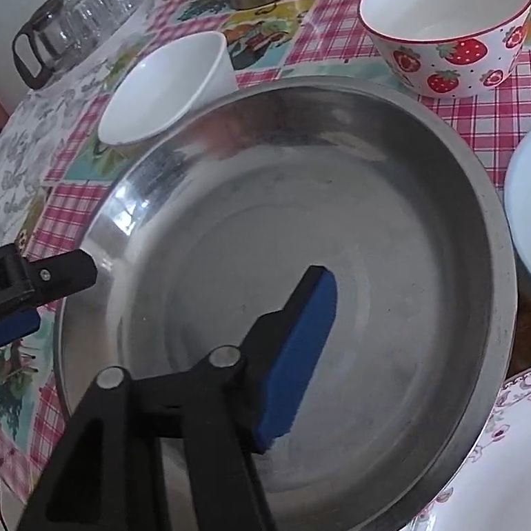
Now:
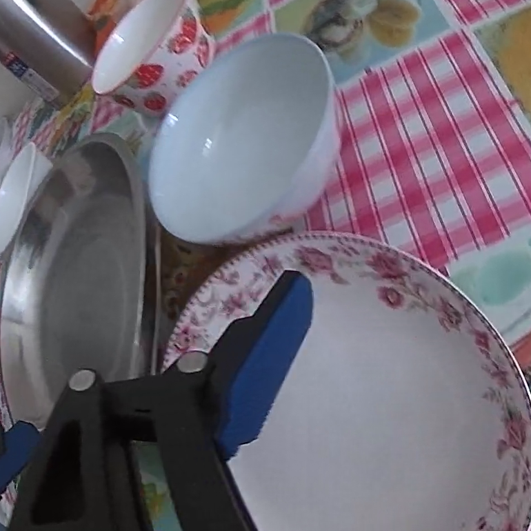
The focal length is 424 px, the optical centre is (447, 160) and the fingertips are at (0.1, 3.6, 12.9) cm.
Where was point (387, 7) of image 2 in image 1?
out of view
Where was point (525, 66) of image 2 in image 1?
out of view
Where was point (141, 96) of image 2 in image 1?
[436, 68]
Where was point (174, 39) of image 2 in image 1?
[513, 30]
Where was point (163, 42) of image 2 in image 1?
[504, 26]
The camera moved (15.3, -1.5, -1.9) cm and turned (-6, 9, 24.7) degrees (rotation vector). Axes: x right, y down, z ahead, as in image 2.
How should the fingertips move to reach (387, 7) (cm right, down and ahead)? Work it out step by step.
Same point in image 1: out of view, so can't triangulate
Estimated depth ≈ 27.0 cm
Right of the camera ≈ -4.1 cm
Down from the camera ≈ -10.3 cm
From the fingertips = (right, down, depth) − fingertips = (-4.1, -10.3, 27.0) − (0.1, 3.6, 12.9) = (-4.2, -13.9, 14.1) cm
If I closed now, would that point be between the fingertips? no
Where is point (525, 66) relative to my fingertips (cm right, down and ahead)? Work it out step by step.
Same point in image 1: out of view, so can't triangulate
Estimated depth ≈ 21.9 cm
Right of the camera ≈ 4.2 cm
Down from the camera ≈ -5.0 cm
From the fingertips = (right, down, depth) − fingertips = (4.2, -5.0, 21.9) − (0.1, 3.6, 12.9) = (4.1, -8.6, 9.0) cm
If I closed now, would that point be between the fingertips? no
